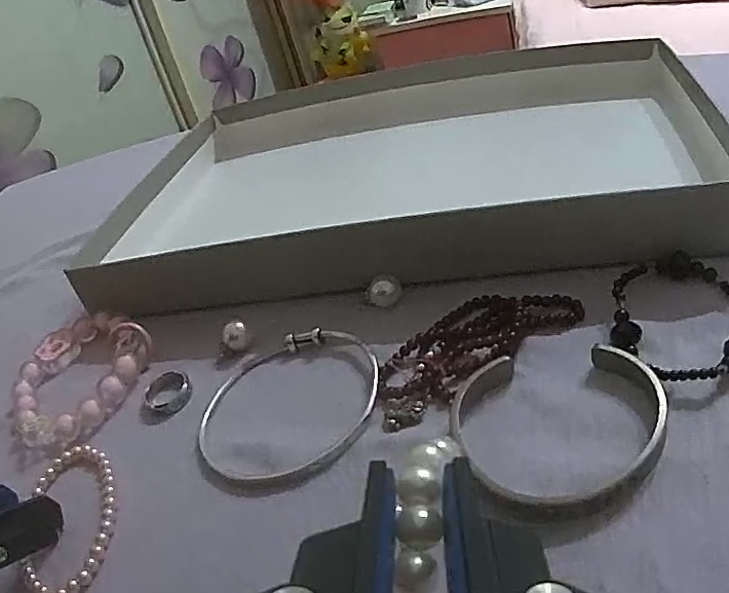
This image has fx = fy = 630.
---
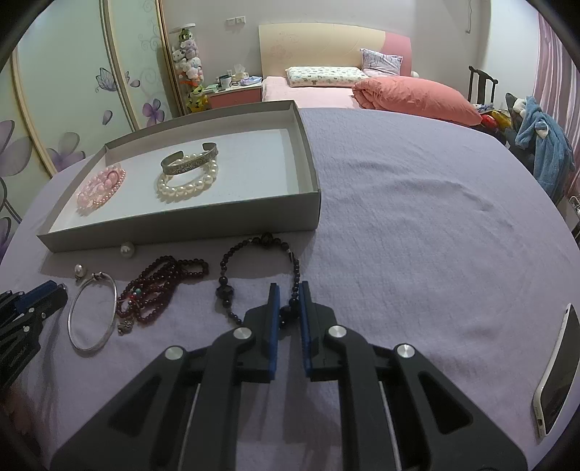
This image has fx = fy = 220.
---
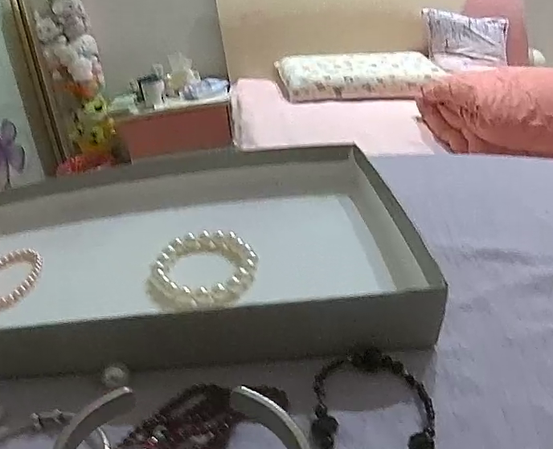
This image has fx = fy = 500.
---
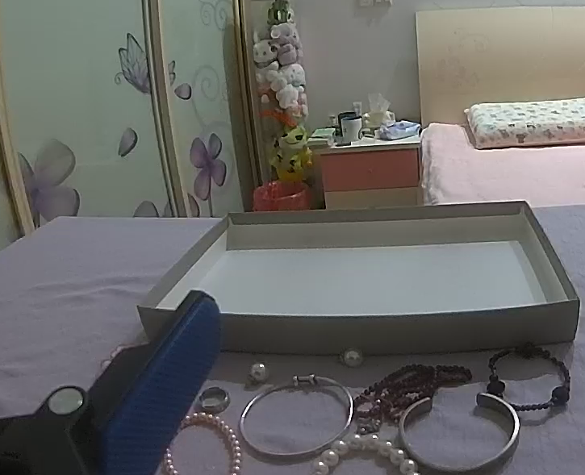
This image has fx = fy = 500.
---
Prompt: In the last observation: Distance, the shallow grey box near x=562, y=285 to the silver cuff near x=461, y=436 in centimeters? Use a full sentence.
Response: The actual distance between the shallow grey box near x=562, y=285 and the silver cuff near x=461, y=436 is close to 14.8 centimetres.

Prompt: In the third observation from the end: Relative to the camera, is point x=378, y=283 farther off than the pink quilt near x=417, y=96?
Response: No.

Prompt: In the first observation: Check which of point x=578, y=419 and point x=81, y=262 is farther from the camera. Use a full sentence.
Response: Of the pair point x=578, y=419 and point x=81, y=262, the one farther out is point x=81, y=262.

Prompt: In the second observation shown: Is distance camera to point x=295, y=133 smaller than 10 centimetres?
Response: No.

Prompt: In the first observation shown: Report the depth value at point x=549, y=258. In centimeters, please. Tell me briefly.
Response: Point x=549, y=258 sits 23.5 centimetres from the camera.

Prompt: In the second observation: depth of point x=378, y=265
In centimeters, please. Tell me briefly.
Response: The distance between the lens and point x=378, y=265 is 13.5 centimetres.

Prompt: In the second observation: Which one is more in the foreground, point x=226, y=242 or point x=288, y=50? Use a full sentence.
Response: In the comparison between point x=226, y=242 and point x=288, y=50, the closer to the camera is point x=226, y=242.

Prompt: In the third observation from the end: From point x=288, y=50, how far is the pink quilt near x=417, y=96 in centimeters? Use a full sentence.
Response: The distance from point x=288, y=50 to the pink quilt near x=417, y=96 is 128.0 centimetres.

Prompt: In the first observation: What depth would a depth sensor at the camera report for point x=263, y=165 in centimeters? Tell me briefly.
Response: Point x=263, y=165 has a depth from the camera of 41.4 centimetres.

